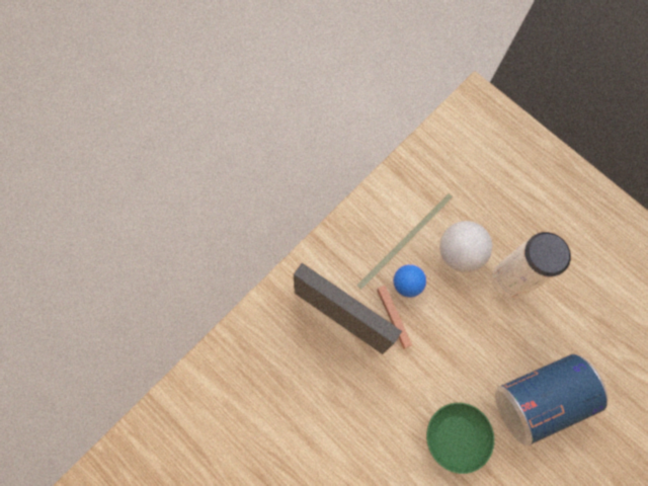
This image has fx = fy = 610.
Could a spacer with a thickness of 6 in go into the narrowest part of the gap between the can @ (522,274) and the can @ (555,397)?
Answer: No.
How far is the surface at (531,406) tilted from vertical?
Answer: 82°.
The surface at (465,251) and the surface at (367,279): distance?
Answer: 5 in.
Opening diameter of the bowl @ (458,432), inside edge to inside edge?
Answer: 3 in.
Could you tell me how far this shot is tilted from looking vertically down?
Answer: 17°.
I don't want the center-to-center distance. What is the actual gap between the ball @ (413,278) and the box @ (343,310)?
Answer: 2 in.
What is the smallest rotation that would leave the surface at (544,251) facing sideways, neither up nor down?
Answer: 90°.
